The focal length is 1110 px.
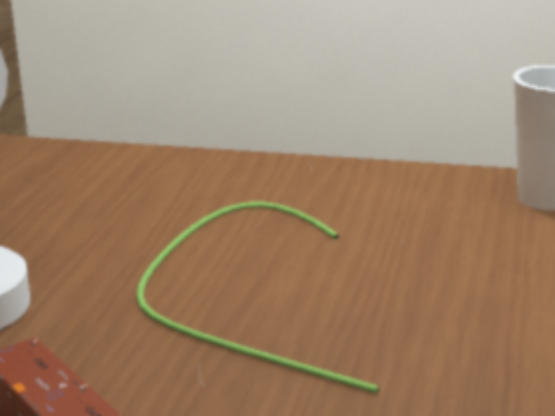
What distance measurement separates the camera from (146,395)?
739mm

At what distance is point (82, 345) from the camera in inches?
31.42

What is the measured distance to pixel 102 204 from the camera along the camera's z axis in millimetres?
1026

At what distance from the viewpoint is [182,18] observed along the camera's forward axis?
145.5 cm

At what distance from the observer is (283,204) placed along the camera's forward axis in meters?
1.016

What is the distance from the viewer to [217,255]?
924 mm
